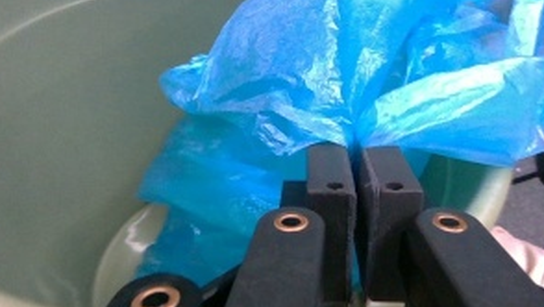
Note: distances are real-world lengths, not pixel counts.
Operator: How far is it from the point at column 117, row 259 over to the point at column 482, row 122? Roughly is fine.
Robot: It's about 9 inches.
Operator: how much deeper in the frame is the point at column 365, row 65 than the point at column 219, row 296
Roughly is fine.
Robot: 2 inches farther.
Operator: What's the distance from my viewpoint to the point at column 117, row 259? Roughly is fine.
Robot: That's 10 inches.
